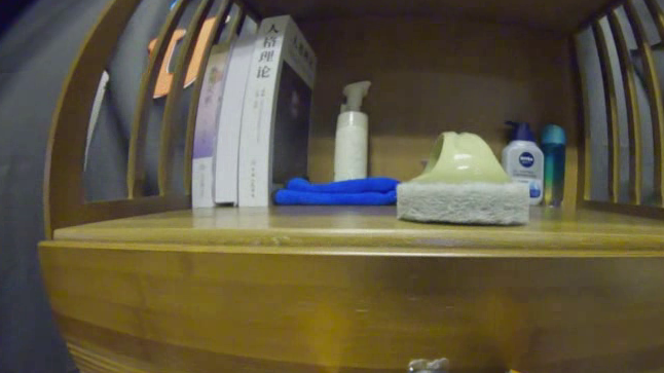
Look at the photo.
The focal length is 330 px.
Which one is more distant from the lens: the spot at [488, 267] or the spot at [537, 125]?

spot at [537, 125]

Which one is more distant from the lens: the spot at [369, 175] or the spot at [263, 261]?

spot at [369, 175]

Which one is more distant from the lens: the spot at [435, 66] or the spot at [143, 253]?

spot at [435, 66]

